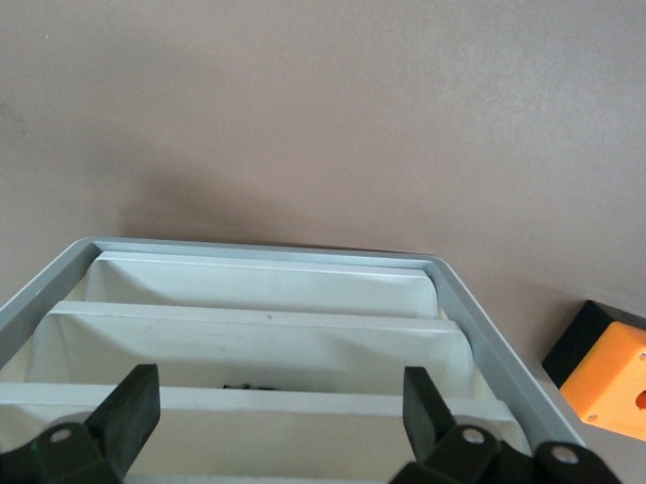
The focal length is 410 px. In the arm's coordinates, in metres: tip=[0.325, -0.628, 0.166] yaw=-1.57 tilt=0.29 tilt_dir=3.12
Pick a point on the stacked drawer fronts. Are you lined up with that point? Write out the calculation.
Stacked drawer fronts: at (263, 340)
Spot straight below the gripper: (296, 228)
Gap right in the picture: about -0.019 m
Gap up in the picture: about -0.041 m
Picture right, in the arm's axes = (cos(yaw), sin(yaw)) = (cos(-1.57), sin(-1.57)) = (0.001, -1.000)
Picture up, in the arm's axes = (-sin(yaw), cos(yaw)) = (1.000, 0.001)
Move = gap right * picture right + gap up * picture up = -0.019 * (0.001, -1.000) + (-0.041) * (1.000, 0.001) = (-0.041, 0.019) m
Goal = tip + move = (0.325, -0.628) + (-0.041, 0.019) = (0.284, -0.609) m
Distance to move = sqrt((-0.041)^2 + 0.019^2) = 0.045 m
Lined up (within 0.02 m)? 0.045 >= 0.02, so no
